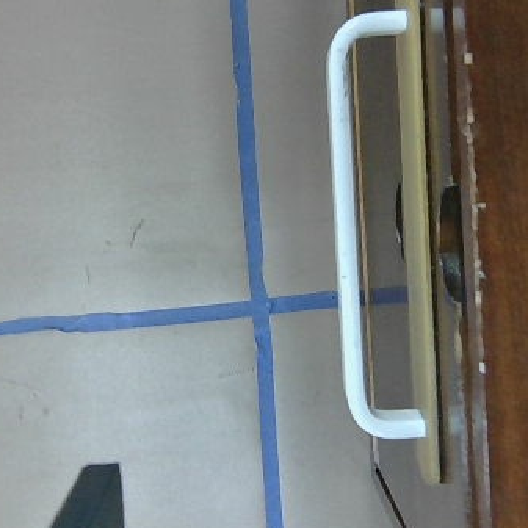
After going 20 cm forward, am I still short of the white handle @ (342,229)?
No.
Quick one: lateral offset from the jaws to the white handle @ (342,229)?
It's 0.011 m to the right.
